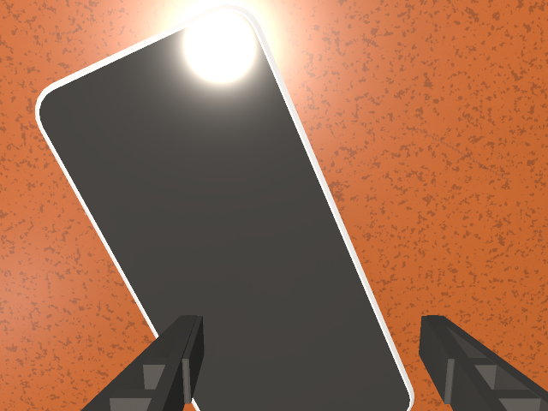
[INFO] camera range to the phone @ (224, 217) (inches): 6.1
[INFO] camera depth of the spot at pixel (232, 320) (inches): 6.4
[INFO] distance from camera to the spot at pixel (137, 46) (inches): 5.6
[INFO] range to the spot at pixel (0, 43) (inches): 5.8
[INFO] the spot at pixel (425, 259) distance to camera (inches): 6.6
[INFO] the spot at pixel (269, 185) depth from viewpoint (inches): 6.0
